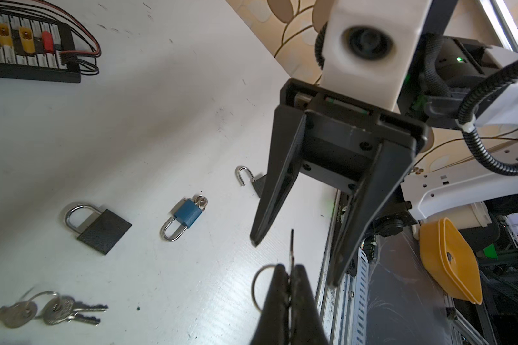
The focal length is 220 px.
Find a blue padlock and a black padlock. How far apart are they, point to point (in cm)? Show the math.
Blue padlock: pixel (192, 209), depth ~ 27.2 cm
Black padlock: pixel (105, 230), depth ~ 21.1 cm
Offset in the image plane ~ 5.7 cm
Depth offset = 27.2 - 21.1 = 6.1 cm
Straight-line distance = sqrt(offset in the image plane**2 + depth offset**2) = sqrt(5.7**2 + 6.1**2) = 8.3 cm
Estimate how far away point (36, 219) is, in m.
0.191
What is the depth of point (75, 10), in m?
0.287
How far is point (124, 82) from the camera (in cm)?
29.2
